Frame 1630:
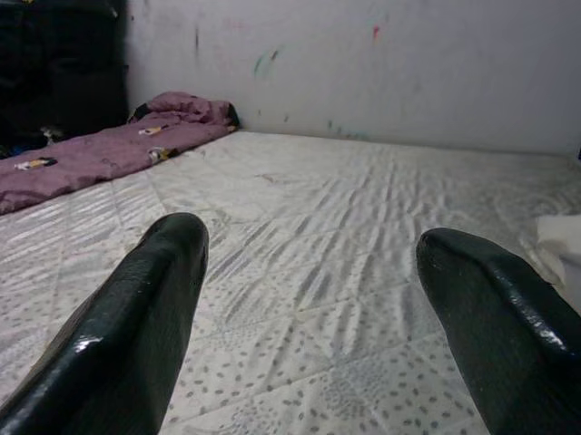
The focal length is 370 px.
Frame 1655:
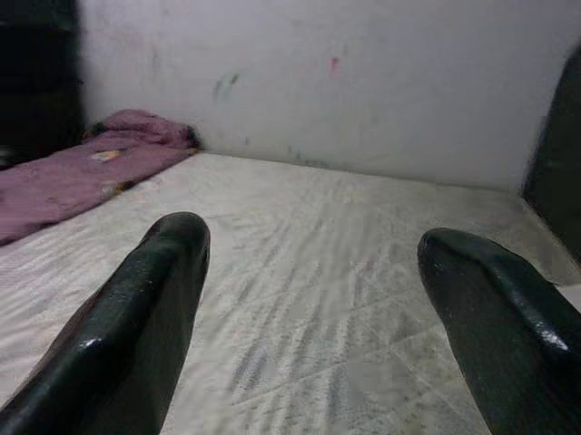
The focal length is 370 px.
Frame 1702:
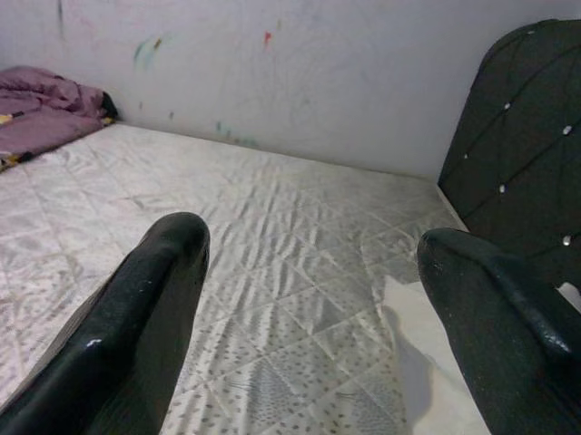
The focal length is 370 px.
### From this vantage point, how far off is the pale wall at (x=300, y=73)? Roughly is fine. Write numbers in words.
one hundred twenty-eight centimetres

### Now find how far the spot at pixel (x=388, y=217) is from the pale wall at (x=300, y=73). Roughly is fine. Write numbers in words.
sixty-one centimetres

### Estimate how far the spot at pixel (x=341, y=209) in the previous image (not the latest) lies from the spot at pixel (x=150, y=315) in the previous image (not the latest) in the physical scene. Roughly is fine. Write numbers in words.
one hundred six centimetres

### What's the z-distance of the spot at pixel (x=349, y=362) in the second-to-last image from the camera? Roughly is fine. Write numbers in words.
fifty-nine centimetres

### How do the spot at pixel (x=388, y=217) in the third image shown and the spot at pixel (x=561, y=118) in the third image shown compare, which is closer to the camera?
the spot at pixel (x=561, y=118) in the third image shown

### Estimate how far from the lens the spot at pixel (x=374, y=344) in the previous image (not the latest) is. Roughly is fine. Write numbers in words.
sixty-three centimetres

